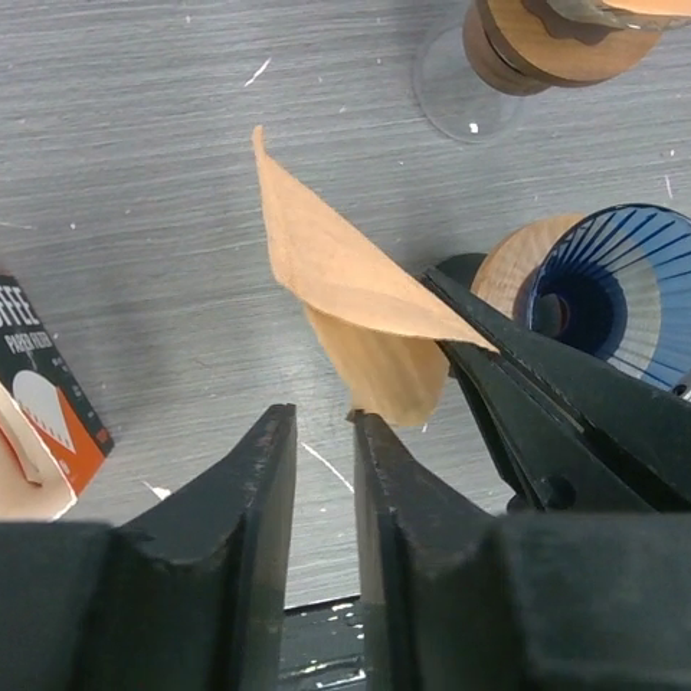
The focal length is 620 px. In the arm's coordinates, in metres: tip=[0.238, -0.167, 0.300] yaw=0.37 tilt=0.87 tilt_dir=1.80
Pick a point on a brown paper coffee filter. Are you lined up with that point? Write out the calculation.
Brown paper coffee filter: pixel (377, 320)
Spot straight below the gripper: (258, 368)
Gap right in the picture ≈ 0.014 m
Gap up in the picture ≈ 0.025 m
Picture right, in the arm's axes = (cos(yaw), sin(yaw)) = (cos(0.37), sin(0.37)) = (0.932, 0.362)
Picture up, in the arm's axes = (-sin(yaw), cos(yaw)) = (-0.362, 0.932)
Move = gap right × picture right + gap up × picture up = 0.014 × (0.932, 0.362) + 0.025 × (-0.362, 0.932) = (0.004, 0.028) m
Goal = tip + move = (0.238, -0.167) + (0.004, 0.028) = (0.242, -0.139) m
Length of the move = √(0.004² + 0.028²) = 0.028 m
Lined up (within 0.02 m)? 0.028 ≥ 0.02, so no
